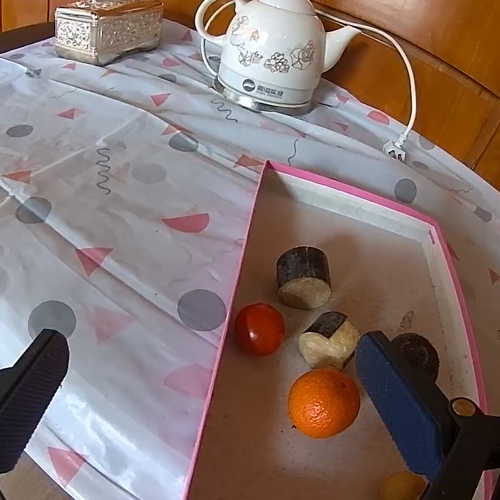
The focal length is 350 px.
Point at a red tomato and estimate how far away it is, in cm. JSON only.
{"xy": [258, 326], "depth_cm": 18.2}
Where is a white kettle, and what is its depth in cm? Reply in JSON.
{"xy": [277, 46], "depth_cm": 38.7}
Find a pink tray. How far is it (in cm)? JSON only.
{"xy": [274, 496], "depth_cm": 13.3}
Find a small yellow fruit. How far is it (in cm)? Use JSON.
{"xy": [402, 488], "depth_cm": 12.3}
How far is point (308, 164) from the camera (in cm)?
36.1
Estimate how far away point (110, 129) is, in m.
0.344
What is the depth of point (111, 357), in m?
0.177
